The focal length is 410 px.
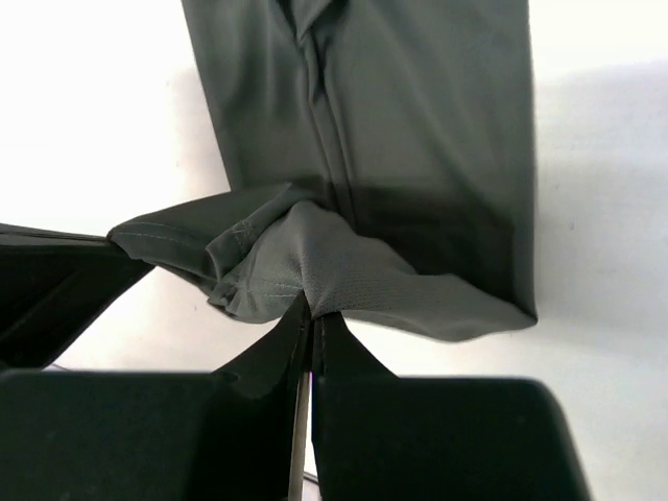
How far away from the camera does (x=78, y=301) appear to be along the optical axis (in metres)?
0.194

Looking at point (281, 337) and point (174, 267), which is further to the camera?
point (174, 267)

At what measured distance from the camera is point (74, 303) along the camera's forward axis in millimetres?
193

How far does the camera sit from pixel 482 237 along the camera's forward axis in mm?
237

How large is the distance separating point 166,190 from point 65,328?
190mm

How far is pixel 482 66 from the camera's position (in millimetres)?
201

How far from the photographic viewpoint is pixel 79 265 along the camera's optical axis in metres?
0.190

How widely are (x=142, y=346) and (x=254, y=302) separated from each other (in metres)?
0.389

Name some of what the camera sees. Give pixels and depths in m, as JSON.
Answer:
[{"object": "cloth", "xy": [317, 309], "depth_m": 0.123}]

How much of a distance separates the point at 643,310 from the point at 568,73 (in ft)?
0.426

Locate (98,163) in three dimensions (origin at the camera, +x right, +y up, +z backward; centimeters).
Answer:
(-22.6, 9.0, -38.8)

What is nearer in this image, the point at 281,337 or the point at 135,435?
the point at 135,435

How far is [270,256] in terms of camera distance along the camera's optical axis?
185mm

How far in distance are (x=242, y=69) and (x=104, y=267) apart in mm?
154

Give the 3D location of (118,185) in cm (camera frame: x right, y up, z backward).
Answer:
(-20.7, 6.9, -38.9)

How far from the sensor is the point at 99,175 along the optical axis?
0.397m

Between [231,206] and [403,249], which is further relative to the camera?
[403,249]

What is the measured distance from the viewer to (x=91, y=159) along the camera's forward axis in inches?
15.40
